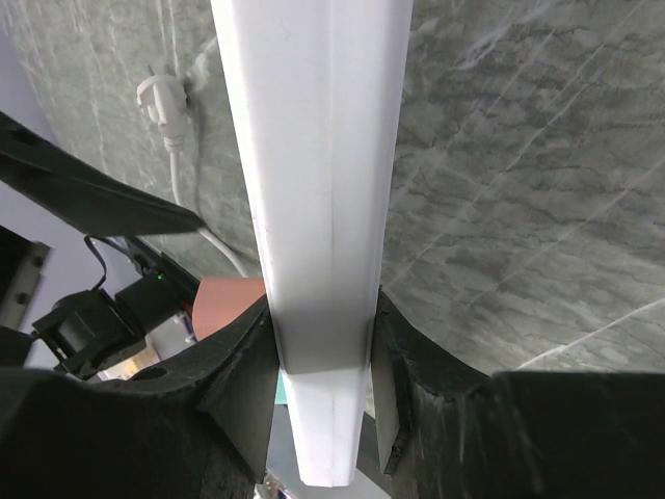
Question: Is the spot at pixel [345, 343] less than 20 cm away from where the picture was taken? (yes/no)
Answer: yes

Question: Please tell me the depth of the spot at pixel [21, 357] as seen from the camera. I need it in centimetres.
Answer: 19.1 cm

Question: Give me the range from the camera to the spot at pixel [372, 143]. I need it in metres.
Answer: 0.078 m

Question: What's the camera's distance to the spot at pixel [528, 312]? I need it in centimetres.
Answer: 18.9 cm

